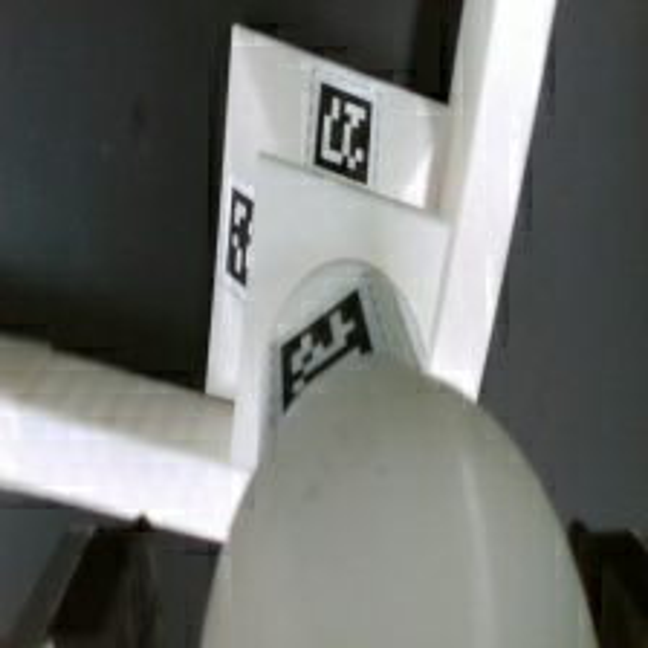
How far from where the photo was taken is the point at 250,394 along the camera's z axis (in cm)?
14.1

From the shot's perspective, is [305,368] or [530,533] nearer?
[530,533]

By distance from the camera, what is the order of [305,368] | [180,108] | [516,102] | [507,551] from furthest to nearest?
[180,108], [516,102], [305,368], [507,551]

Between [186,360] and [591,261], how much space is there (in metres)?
0.184

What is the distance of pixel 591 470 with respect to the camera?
23.0cm

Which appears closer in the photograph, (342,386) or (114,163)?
(342,386)

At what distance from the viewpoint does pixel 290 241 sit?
131mm

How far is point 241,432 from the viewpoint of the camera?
144 mm

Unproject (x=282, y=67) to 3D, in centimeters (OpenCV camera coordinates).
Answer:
(-1.7, -5.3, 17.0)

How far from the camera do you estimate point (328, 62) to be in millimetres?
174

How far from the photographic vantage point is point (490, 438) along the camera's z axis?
7.1 cm

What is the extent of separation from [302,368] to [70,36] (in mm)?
132

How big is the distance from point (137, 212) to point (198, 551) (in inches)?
3.74

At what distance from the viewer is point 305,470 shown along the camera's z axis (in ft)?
0.216

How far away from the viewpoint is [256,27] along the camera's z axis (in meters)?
0.178

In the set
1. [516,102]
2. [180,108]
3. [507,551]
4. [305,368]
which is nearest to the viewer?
[507,551]

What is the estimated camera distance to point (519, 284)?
20.7cm

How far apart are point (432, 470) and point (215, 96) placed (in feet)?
0.477

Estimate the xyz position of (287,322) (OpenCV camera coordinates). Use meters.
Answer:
(-0.011, 0.001, 0.118)

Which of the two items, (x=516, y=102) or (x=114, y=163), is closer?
(x=516, y=102)

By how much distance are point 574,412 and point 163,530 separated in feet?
0.655

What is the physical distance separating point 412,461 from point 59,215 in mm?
175

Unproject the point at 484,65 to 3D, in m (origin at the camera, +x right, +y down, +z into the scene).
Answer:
(0.054, -0.049, 0.159)
